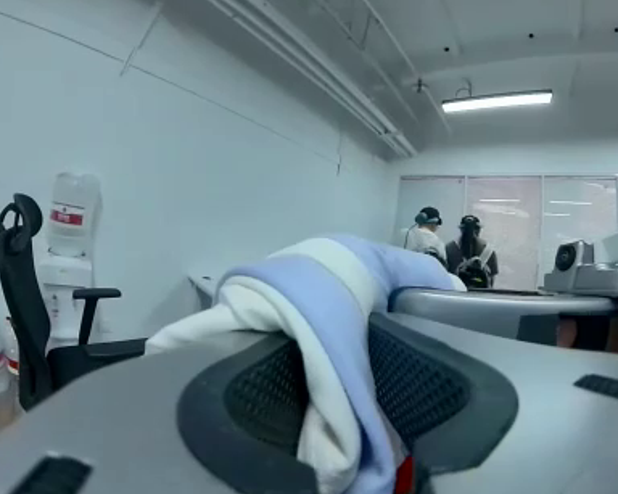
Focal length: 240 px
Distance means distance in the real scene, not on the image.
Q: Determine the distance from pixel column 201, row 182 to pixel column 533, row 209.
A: Roughly 361.1 centimeters in a straight line.
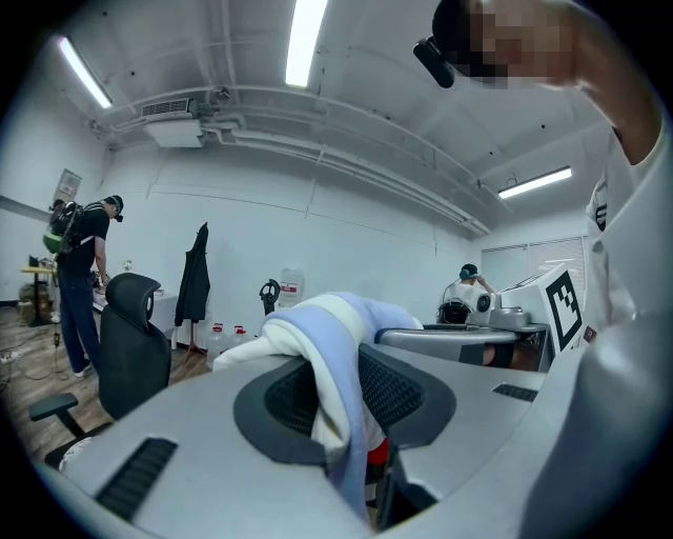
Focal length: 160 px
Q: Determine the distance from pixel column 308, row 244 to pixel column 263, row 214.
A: Roughly 70.4 centimeters in a straight line.
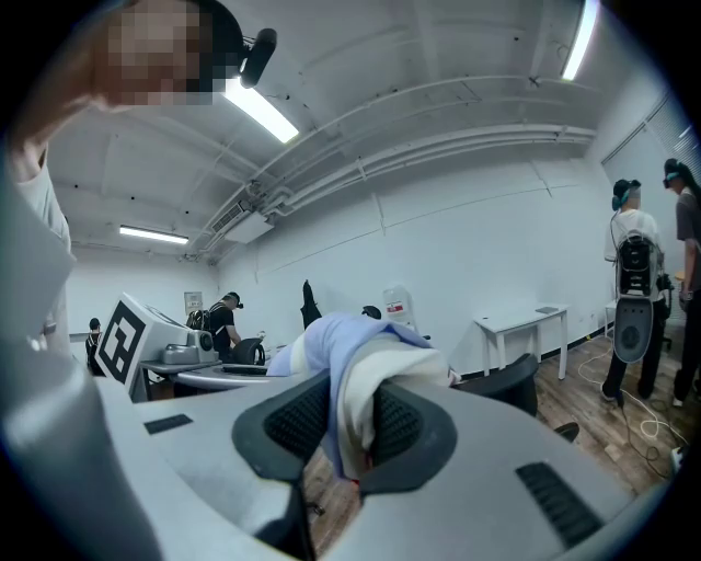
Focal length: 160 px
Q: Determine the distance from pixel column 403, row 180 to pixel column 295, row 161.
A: Roughly 153.9 centimeters in a straight line.
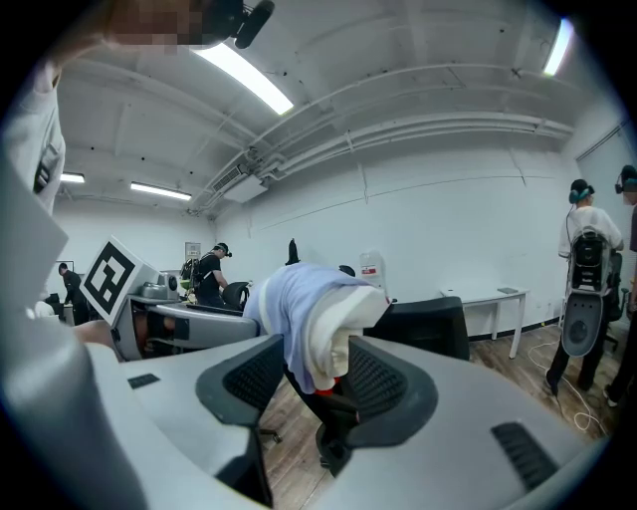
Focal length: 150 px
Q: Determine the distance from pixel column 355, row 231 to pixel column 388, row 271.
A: Roughly 68.9 centimeters in a straight line.
